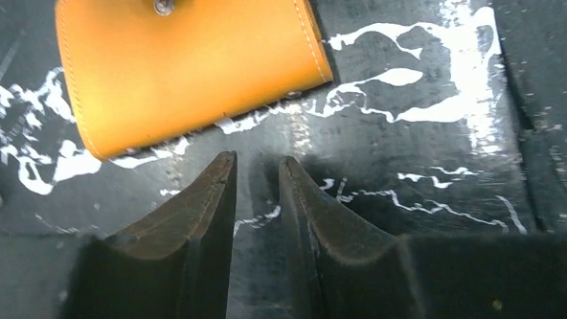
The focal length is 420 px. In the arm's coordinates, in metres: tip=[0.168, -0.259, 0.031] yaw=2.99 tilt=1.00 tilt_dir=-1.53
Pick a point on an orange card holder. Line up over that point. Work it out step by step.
Orange card holder: pixel (190, 36)
Going straight down, the gripper lands at: (269, 163)
Offset right in the picture ≈ -0.025 m
Offset up in the picture ≈ 0.048 m
Picture right, in the arm's axes = (cos(yaw), sin(yaw)) = (cos(2.99), sin(2.99)) = (-0.989, 0.151)
Picture up, in the arm's axes = (-sin(yaw), cos(yaw)) = (-0.151, -0.989)
Move = offset right × picture right + offset up × picture up = -0.025 × (-0.989, 0.151) + 0.048 × (-0.151, -0.989) = (0.017, -0.051) m
Goal = tip + move = (0.168, -0.259) + (0.017, -0.051) = (0.185, -0.310) m
Distance to move = √(0.017² + (-0.051)²) = 0.054 m
Lined up before the move (within 0.02 m)? 0.054 ≥ 0.02, so no
